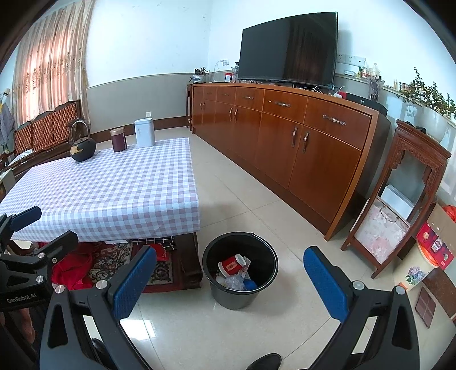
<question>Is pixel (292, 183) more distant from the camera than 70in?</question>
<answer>no</answer>
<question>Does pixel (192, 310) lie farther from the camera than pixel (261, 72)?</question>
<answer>no</answer>
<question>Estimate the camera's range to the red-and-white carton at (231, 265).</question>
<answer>22.9in</answer>
